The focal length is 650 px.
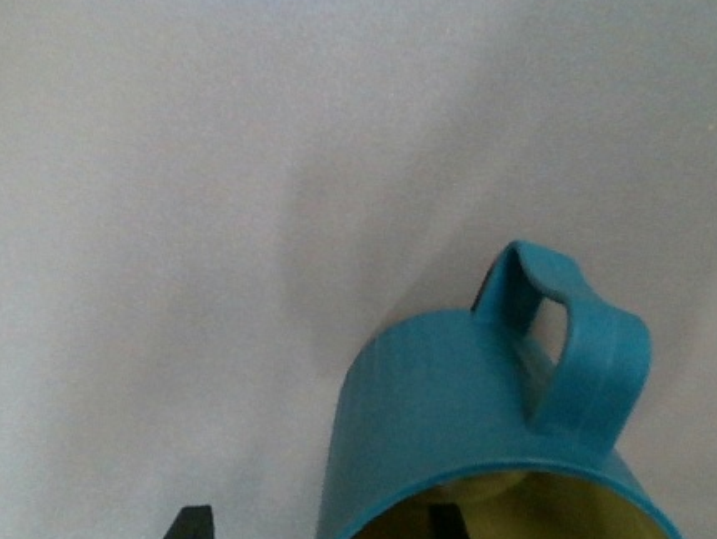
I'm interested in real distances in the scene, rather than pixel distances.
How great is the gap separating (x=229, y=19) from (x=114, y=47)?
0.110 feet

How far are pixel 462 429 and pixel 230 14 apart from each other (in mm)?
129

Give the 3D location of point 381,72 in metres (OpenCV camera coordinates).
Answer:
(0.006, -0.055, 0.184)

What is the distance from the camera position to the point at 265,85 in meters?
0.185

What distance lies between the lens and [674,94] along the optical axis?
0.183 meters

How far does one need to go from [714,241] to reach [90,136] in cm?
18.7

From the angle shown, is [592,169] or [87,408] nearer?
[592,169]

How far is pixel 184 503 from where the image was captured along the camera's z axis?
0.713ft

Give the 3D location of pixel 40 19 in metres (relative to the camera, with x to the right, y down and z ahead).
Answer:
(-0.088, -0.069, 0.181)

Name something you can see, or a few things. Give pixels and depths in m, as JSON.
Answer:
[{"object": "teal cup", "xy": [469, 394], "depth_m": 0.141}]

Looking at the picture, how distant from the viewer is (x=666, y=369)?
20.3 cm

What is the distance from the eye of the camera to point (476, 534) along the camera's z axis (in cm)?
19.6

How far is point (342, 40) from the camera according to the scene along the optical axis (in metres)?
0.182

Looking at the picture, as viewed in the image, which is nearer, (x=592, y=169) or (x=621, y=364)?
(x=621, y=364)

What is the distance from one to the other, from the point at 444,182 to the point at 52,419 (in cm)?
14.8

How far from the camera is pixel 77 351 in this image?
20.5 centimetres

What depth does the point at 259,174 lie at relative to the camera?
0.625 ft

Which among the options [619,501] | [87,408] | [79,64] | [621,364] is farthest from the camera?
[87,408]
